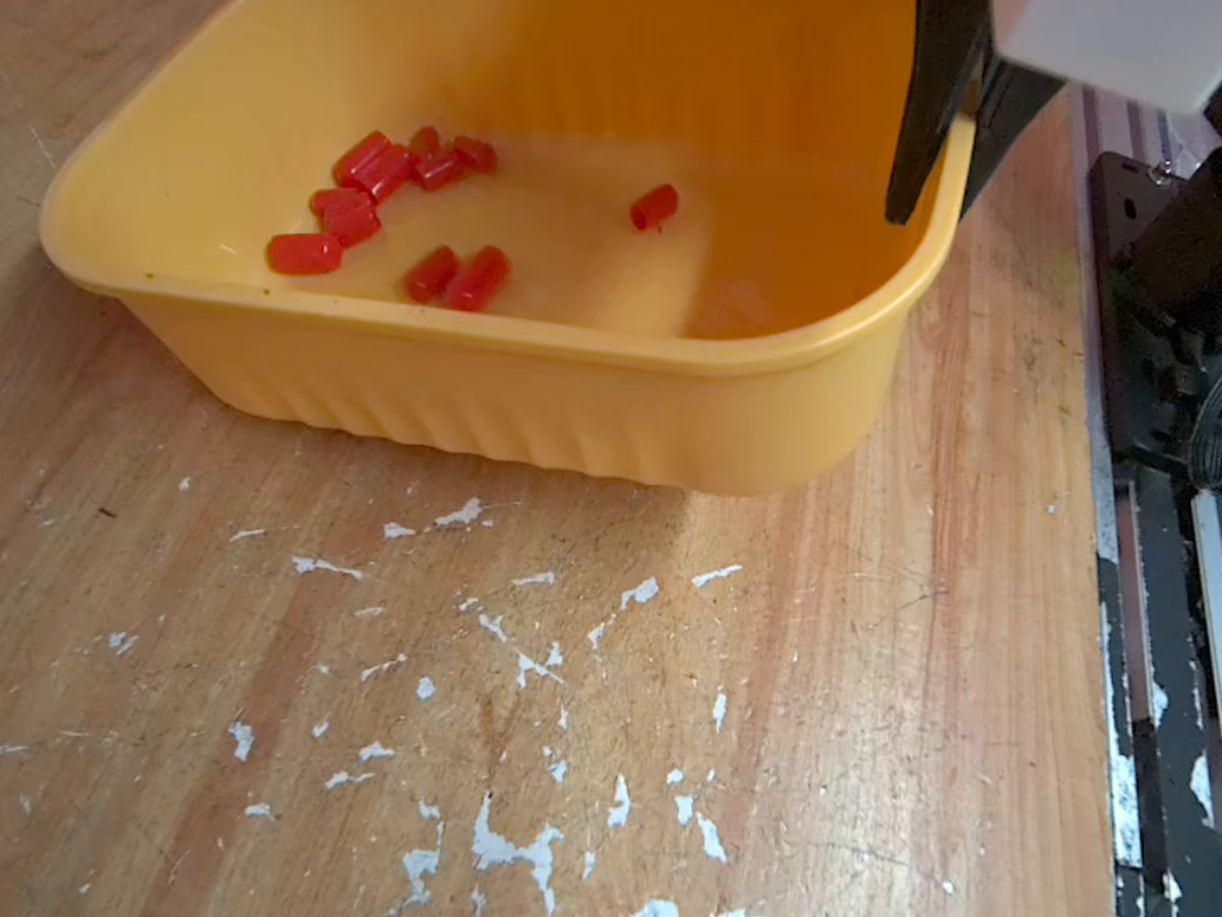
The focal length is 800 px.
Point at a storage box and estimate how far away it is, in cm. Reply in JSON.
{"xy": [687, 355], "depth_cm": 17.8}
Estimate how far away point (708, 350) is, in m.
0.178
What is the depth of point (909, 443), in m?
0.323
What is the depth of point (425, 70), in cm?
31.5
